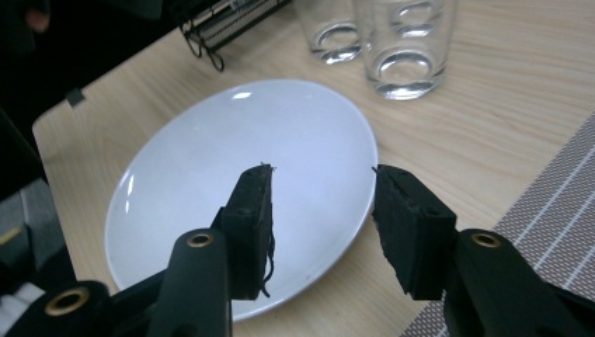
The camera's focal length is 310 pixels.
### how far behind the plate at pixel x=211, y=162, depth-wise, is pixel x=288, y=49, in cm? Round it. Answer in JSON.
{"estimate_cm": 9}

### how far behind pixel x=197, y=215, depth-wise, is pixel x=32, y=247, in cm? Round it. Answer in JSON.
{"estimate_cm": 97}

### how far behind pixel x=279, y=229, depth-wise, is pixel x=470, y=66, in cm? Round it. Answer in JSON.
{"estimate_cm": 5}

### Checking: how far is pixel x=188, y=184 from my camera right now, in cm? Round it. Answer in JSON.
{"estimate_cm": 25}

